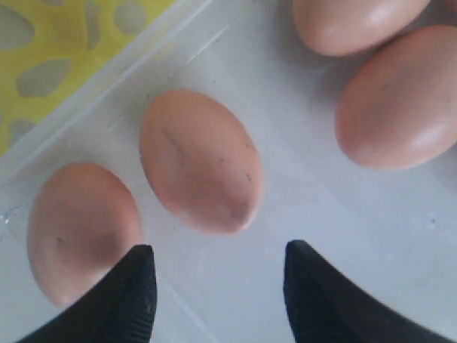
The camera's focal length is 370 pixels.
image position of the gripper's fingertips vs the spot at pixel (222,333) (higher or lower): higher
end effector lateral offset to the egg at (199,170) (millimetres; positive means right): -7
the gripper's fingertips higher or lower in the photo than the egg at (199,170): lower
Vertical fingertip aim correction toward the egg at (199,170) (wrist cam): up
